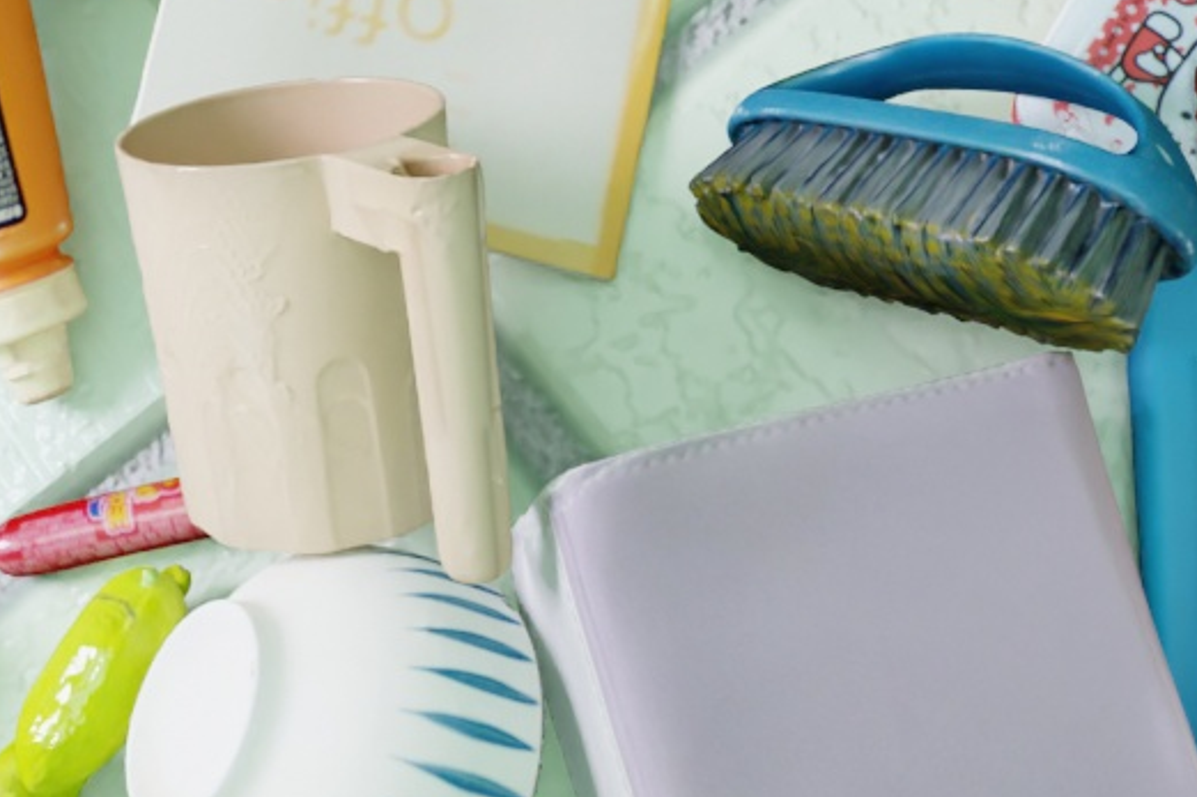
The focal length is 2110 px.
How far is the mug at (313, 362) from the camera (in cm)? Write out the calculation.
Edge pixels: (307, 81), (307, 557)
Real span: about 12.0 cm
Span in pixels = 557 - 81 = 476 px
Distance = focal length * real span / span in pixels = 2110 * 12.0 / 476 = 53.2 cm
